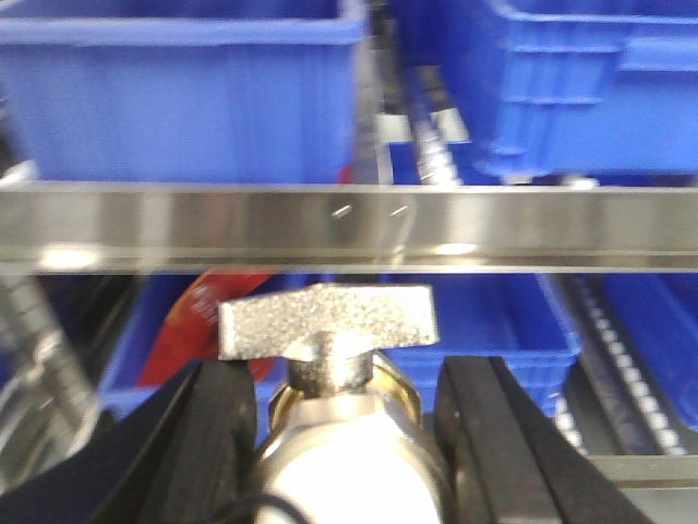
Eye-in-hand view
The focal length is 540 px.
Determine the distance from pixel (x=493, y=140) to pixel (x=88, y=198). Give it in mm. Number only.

413

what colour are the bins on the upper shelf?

blue

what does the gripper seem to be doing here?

it seems to be holding a shiny metallic item in front of a rack of bins.

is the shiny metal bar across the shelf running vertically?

no, it runs horizontally

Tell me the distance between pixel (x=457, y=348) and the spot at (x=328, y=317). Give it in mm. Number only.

937

